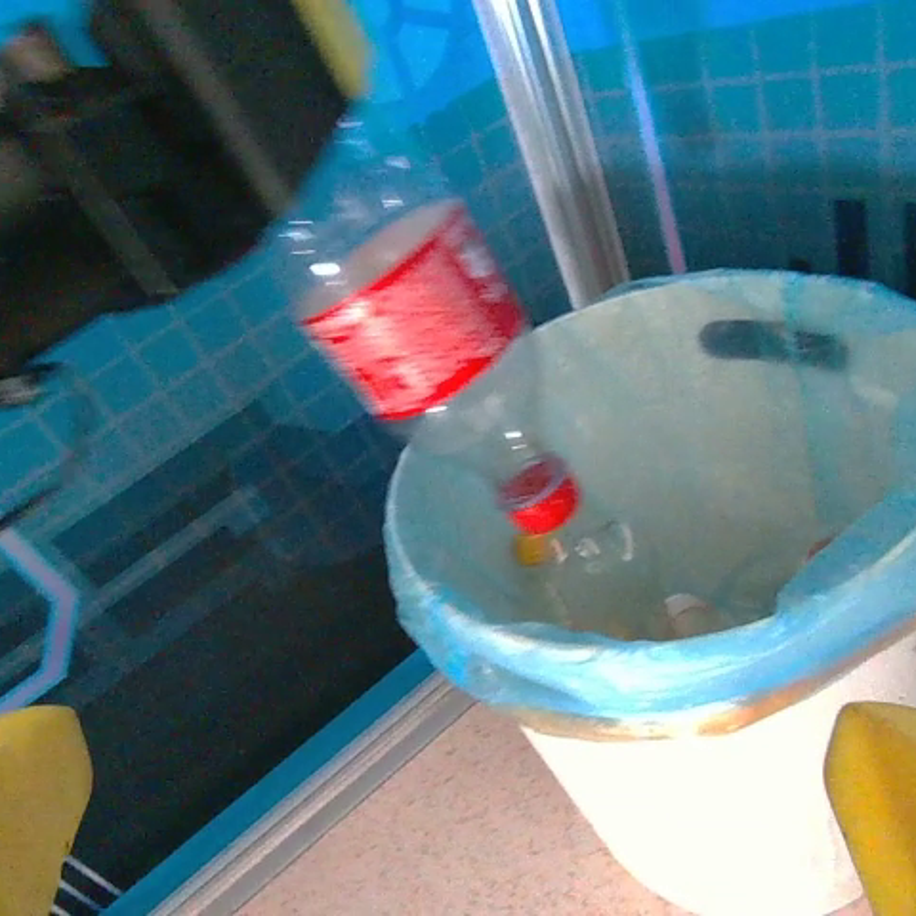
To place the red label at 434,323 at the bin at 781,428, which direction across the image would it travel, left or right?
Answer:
right
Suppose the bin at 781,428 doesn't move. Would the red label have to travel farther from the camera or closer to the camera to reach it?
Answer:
farther
